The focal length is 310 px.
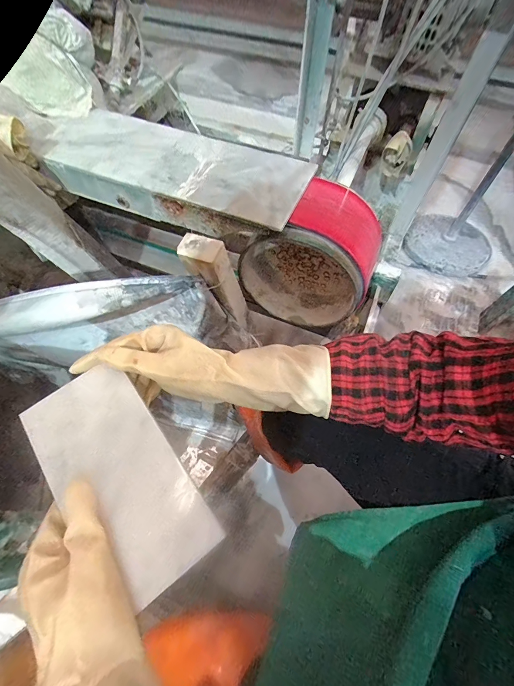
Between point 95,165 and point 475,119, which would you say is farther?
point 475,119

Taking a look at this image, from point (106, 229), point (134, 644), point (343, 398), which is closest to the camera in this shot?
point (134, 644)

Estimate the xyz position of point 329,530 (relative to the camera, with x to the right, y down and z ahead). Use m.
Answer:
(0.085, 0.222, 0.373)

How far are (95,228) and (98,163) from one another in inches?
13.79

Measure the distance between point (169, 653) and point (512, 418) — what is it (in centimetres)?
53.9

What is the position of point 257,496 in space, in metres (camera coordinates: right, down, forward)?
(0.002, 0.503, 1.032)

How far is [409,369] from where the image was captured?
0.956ft

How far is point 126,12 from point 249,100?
5.708ft

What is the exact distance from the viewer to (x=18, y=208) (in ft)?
1.99

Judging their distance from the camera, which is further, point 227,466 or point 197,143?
point 227,466

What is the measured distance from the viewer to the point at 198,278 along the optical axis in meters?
0.59

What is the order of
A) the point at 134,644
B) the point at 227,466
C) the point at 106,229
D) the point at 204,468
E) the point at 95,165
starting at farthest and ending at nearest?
1. the point at 204,468
2. the point at 106,229
3. the point at 227,466
4. the point at 95,165
5. the point at 134,644

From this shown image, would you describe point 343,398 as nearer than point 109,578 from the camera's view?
No

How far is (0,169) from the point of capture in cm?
56.4

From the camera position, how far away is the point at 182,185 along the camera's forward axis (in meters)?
0.59

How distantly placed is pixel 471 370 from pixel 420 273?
137.5 cm

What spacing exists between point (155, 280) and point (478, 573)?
59.3 centimetres

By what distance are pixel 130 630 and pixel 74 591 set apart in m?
0.05

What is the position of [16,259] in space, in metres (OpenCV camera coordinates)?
(-0.943, -0.328, 1.237)

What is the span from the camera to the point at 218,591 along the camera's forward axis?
2.702ft

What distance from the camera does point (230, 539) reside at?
3.024 ft

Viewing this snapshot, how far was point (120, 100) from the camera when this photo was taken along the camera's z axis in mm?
827

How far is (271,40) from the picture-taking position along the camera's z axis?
82.47 inches
